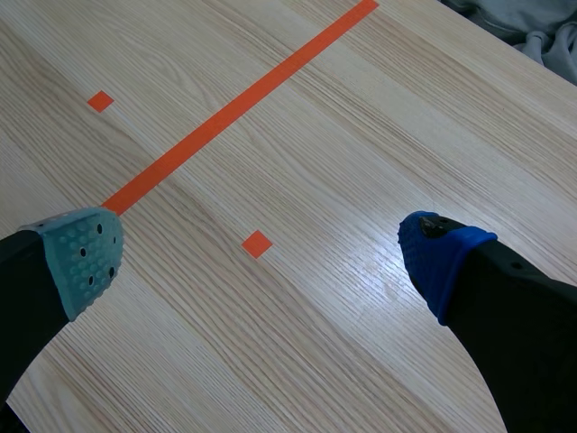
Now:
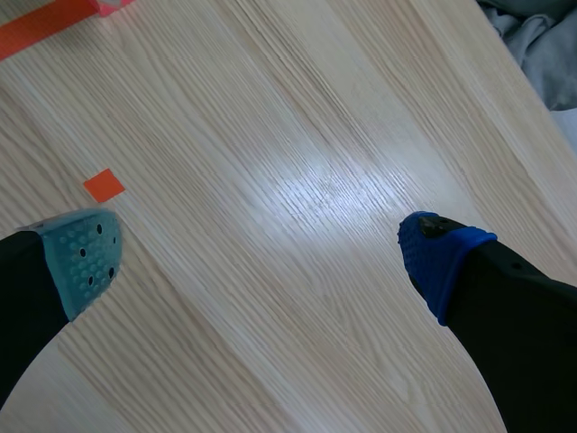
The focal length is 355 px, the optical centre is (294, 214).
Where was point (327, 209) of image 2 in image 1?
hidden
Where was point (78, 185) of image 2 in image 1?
[238, 246]
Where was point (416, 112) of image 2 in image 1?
[491, 141]
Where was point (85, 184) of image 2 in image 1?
[243, 245]
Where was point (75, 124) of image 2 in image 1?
[229, 202]
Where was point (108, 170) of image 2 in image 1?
[258, 231]
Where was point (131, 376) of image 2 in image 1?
[305, 406]
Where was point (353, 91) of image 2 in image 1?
[433, 136]
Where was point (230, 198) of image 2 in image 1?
[356, 238]
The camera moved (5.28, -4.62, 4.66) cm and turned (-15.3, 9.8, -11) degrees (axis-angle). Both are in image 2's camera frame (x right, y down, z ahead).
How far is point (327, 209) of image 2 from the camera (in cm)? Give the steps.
Match in image 1: hidden, so can't triangulate
Depth by eye ≈ 29.3 cm
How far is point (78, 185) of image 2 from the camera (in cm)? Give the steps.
Match in image 1: (238, 246)
Lens distortion: small
Without the rotation = (238, 246) rotated by (15.3, -9.8, 11) degrees = (176, 132)
Disparity in x = 176 - 78 = 98 px
Pixels from centre = 176 - 294 = -118 px
Depth = (focal length · move right - pixels from centre · move ahead) / disparity = (355 · 5.28 - (-118) · 4.66) / 98 = (1874.4 - (-549.88)) / 98 = 2424.28 / 98 = 24.7 cm
